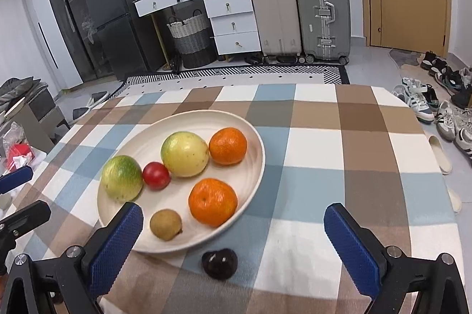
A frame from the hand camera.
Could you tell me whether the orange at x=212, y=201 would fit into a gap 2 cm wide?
no
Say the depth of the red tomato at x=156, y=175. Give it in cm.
Estimated at 22.0 cm.
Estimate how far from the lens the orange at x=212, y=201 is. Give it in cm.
Roughly 17.1 cm from the viewpoint.
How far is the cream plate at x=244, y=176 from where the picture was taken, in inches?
Estimated at 8.7 in.
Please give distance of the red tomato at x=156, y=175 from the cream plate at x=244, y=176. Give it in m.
Close to 0.092 m.
